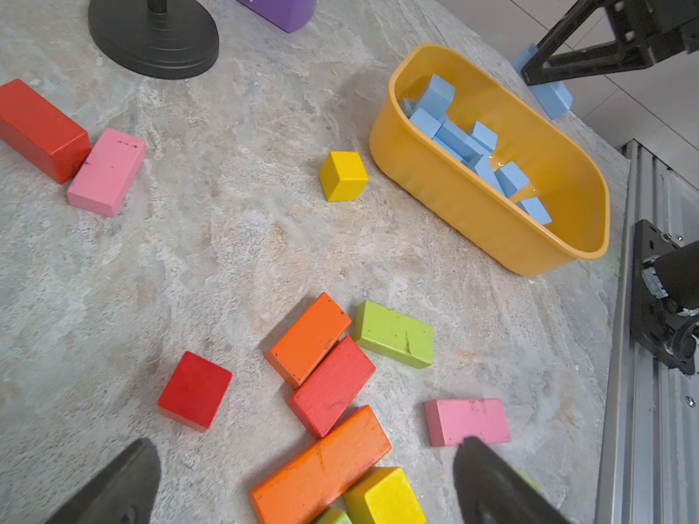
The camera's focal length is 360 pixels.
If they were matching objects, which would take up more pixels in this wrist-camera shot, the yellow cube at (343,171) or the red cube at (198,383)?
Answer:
The red cube
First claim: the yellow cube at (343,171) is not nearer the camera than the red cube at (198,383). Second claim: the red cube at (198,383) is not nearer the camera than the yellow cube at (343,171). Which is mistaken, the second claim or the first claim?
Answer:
The second claim
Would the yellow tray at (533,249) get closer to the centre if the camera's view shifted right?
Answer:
Yes
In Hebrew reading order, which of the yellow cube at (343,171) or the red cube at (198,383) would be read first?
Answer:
The yellow cube
